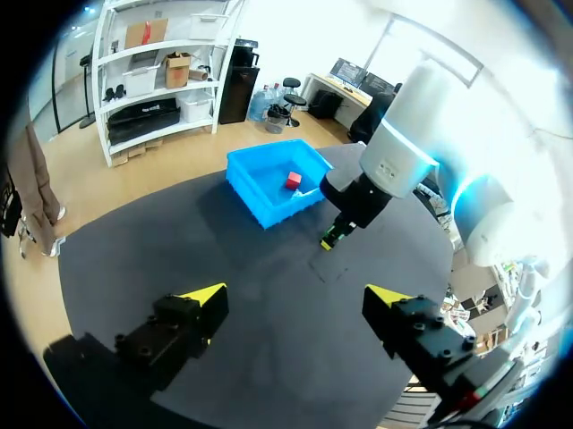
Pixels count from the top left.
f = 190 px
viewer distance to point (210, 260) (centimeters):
28.9
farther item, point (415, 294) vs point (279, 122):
point (279, 122)
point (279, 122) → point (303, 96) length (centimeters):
100.3
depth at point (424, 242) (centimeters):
55.3
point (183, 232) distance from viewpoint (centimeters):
29.7
